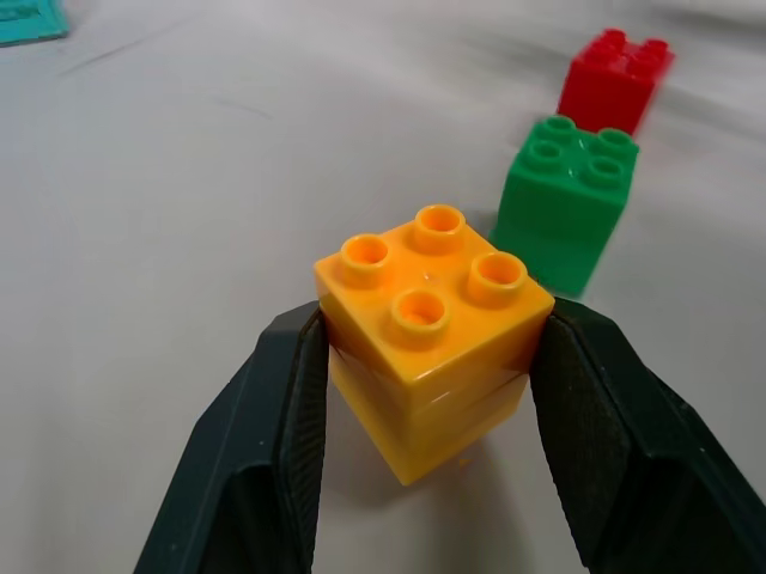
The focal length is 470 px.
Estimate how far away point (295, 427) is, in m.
0.06
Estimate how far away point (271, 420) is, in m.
0.06
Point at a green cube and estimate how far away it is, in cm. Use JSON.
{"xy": [570, 176], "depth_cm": 12.4}
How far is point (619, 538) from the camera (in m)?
0.06
